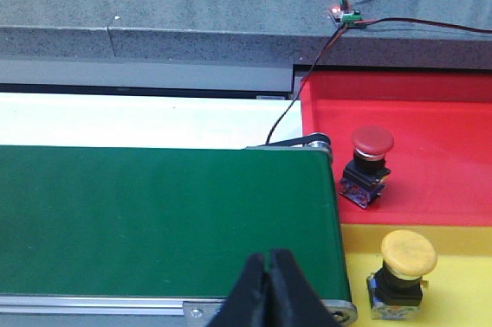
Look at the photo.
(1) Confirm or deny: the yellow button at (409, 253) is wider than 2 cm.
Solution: yes
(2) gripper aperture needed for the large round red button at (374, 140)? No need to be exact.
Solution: 4 cm
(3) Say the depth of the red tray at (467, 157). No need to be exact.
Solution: 48 cm
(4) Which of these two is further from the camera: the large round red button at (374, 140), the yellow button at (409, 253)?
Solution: the large round red button
